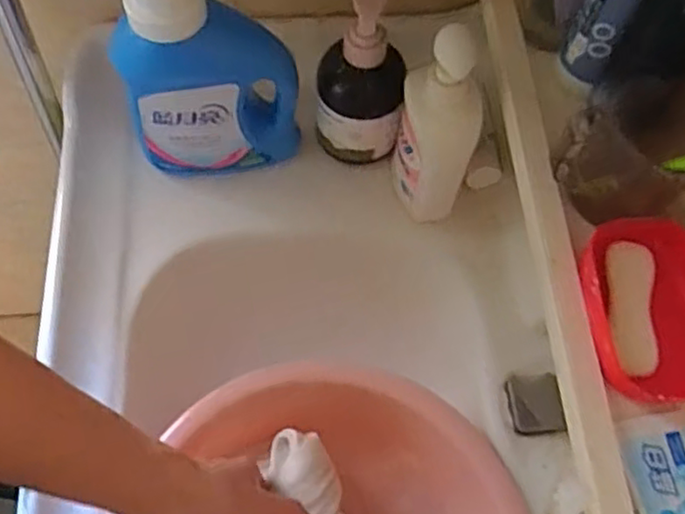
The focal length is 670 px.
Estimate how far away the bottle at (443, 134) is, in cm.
55.7
